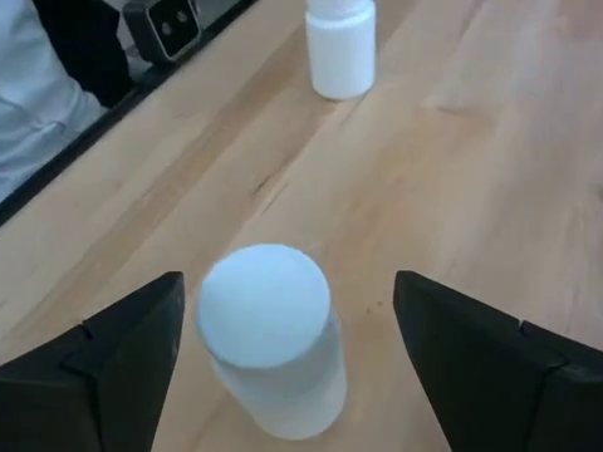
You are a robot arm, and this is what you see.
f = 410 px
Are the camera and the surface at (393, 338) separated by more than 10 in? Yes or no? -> No
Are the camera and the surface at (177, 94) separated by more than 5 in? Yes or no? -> Yes
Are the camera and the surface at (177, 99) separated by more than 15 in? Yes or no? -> No
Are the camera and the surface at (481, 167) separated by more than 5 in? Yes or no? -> Yes
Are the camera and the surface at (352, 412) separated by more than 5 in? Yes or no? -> Yes
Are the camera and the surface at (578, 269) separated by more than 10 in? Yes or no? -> No
